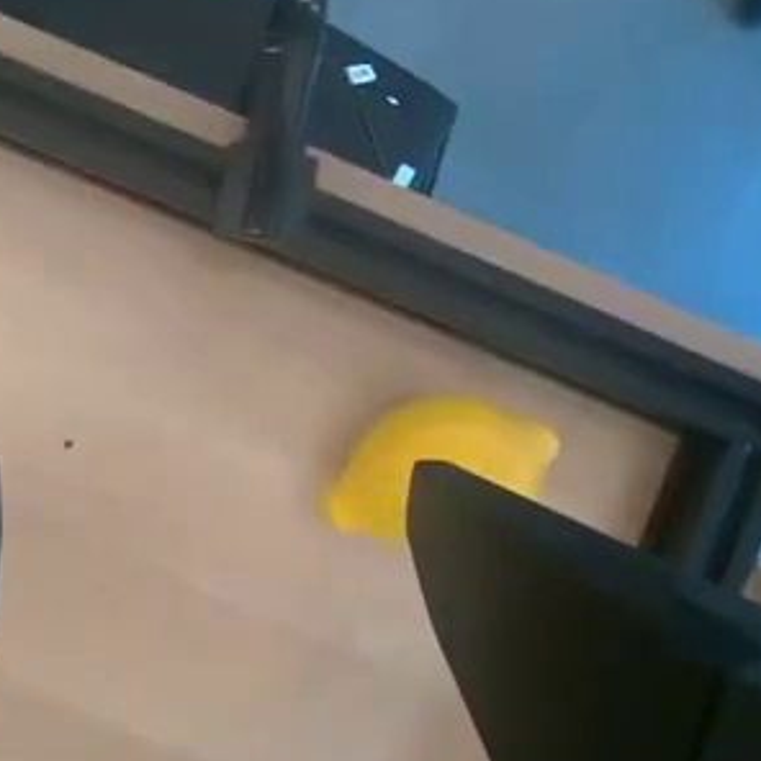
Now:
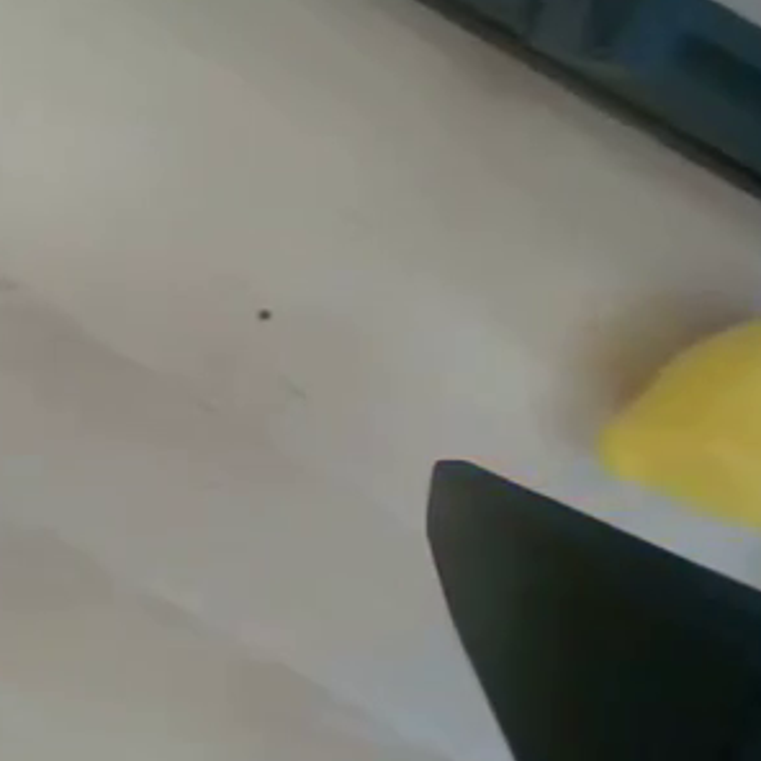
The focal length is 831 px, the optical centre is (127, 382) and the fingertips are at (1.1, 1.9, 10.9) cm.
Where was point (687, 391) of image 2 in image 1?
[380, 455]
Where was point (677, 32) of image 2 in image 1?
[305, 210]
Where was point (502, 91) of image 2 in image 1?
[211, 261]
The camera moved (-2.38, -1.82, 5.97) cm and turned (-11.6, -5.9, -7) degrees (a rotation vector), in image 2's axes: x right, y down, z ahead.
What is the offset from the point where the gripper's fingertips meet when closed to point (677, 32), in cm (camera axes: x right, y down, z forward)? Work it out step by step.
Same point in image 1: (305, 210)
Lens distortion: small
With the camera's turn undone = (305, 210) rotated by (11.6, 5.9, 7) degrees = (444, 48)
Shift in x = 444 - 677 = -233 px
Pixels from centre = 444 - 127 = 317 px
Depth = (focal length * move right - pixels from centre * move ahead) / shift = (831 * (-2.38) - 317 * 5.97) / (-233) = (-1977.78 - 1892.49) / (-233) = -3870.27 / (-233) = 16.6 cm
Right of the camera: about 11.2 cm
Down from the camera: about -7.1 cm
From the fingertips = (right, down, depth) - fingertips = (11.2, -7.1, 16.6) - (1.1, 1.9, 10.9) = (10.1, -9.0, 5.7) cm
Between the fingers? no
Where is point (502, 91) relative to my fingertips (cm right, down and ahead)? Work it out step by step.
Same point in image 1: (211, 261)
Lens distortion: small
With the camera's turn undone = (211, 261) rotated by (11.6, 5.9, 7) degrees = (331, 96)
Shift in x = 331 - 502 = -171 px
Pixels from centre = 331 - 127 = 204 px
Depth = (focal length * move right - pixels from centre * move ahead) / shift = (831 * (-2.38) - 204 * 5.97) / (-171) = (-1977.78 - 1217.88) / (-171) = -3195.66 / (-171) = 18.7 cm
Right of the camera = (x - centre x) * depth / focal length = (502 - 127) * 18.7 / 831 = 8.4 cm
Down from the camera = (y - centre y) * depth / focal length = (91 - 382) * 18.7 / 831 = -6.5 cm
From the fingertips = (right, down, depth) - fingertips = (8.4, -6.5, 18.7) - (1.1, 1.9, 10.9) = (7.3, -8.4, 7.8) cm
Between the fingers? no
